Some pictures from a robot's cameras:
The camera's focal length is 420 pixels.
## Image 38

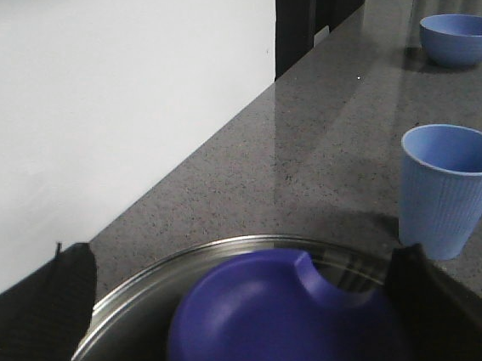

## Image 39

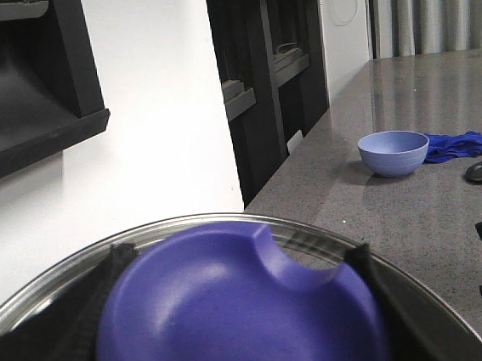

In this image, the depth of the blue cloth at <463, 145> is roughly 97 centimeters.
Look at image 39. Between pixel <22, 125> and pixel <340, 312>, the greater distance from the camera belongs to pixel <22, 125>.
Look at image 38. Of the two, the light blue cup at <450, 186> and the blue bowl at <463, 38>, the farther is the blue bowl.
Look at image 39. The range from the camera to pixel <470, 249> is 66 centimeters.
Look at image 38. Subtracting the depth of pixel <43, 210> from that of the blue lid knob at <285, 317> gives -23 centimeters.
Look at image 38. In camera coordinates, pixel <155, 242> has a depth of 42 centimeters.
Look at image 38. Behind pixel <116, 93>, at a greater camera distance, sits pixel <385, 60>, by 43 centimeters.
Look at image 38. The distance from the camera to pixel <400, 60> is 83 centimeters.
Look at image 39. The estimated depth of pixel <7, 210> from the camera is 41 centimeters.
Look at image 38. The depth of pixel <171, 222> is 44 centimeters.
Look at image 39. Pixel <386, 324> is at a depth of 9 centimeters.
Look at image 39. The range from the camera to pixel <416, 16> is 231 centimeters.
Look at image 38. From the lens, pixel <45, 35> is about 32 centimeters away.
